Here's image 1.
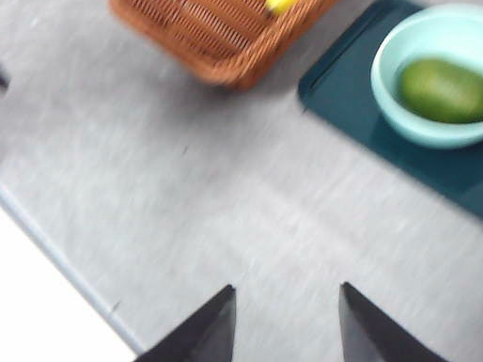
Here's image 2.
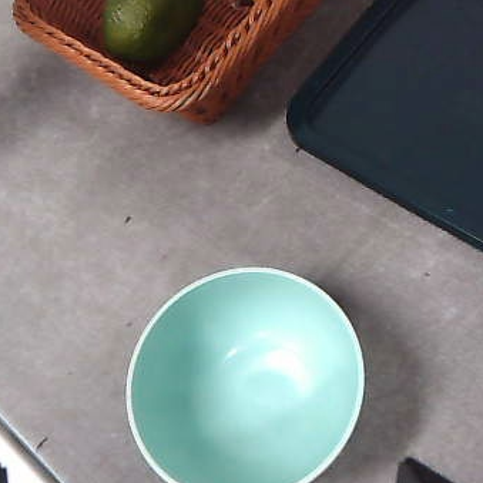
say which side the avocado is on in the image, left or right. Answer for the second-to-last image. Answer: right
